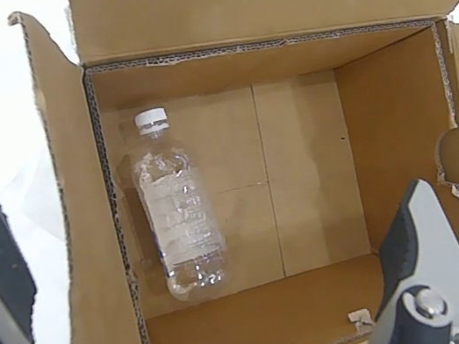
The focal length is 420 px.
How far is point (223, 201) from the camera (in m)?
0.452
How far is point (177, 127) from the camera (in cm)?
44.2
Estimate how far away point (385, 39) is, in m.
0.374
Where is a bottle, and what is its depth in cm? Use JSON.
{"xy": [180, 211], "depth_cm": 40.1}
